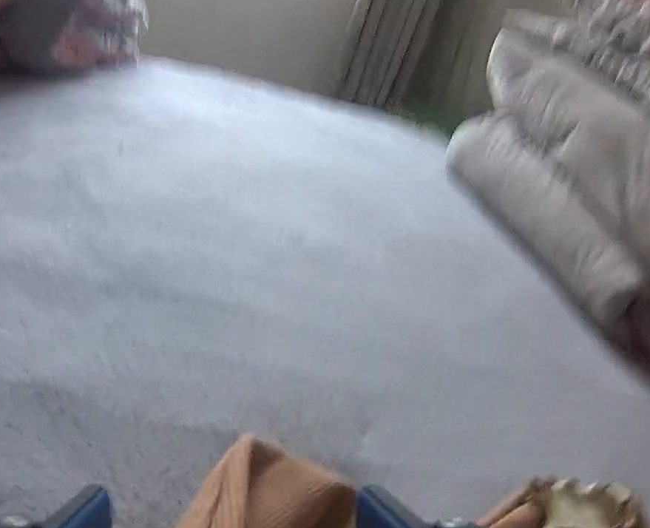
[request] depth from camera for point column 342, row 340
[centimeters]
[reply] approx. 37.1 cm
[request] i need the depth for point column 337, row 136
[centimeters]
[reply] approx. 99.4 cm
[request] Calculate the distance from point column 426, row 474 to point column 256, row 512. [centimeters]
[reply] approx. 13.9 cm
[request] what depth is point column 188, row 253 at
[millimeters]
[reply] approx. 406 mm
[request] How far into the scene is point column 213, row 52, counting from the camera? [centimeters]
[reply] approx. 207.7 cm
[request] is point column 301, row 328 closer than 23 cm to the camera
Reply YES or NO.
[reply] NO
